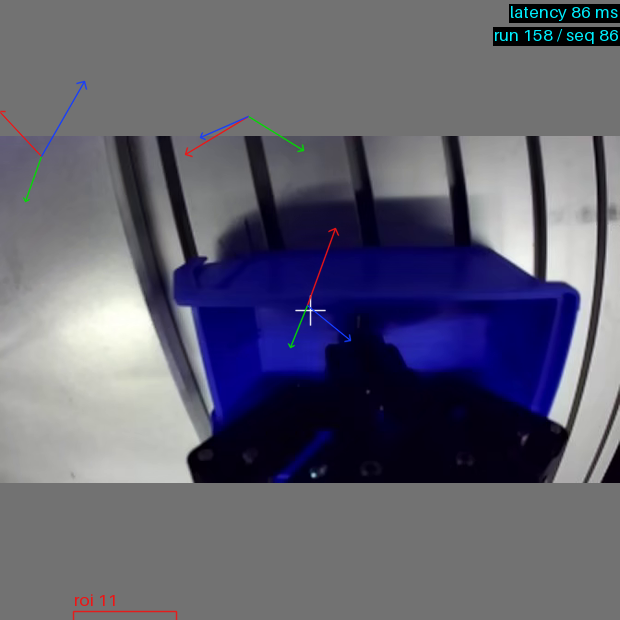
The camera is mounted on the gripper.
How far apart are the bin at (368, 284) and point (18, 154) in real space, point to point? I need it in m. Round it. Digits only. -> 0.24
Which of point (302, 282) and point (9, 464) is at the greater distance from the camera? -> point (9, 464)
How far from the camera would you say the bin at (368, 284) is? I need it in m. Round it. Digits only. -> 0.12
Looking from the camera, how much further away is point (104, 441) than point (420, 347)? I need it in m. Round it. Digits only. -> 0.07
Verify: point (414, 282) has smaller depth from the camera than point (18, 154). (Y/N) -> Y
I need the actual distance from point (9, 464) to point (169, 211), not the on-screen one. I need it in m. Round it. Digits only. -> 0.44
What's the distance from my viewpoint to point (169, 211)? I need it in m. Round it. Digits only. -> 0.19
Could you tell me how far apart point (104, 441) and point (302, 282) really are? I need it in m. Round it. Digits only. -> 0.25
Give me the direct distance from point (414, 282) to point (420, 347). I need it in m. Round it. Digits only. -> 0.09
